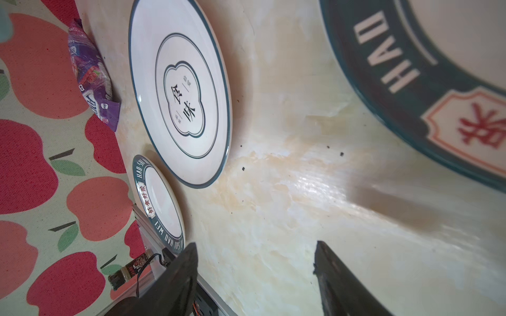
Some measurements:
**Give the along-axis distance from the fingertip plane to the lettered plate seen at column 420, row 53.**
1.4 centimeters

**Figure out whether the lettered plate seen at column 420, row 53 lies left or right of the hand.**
Right

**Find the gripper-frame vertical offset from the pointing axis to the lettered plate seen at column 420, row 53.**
8.9 centimeters up

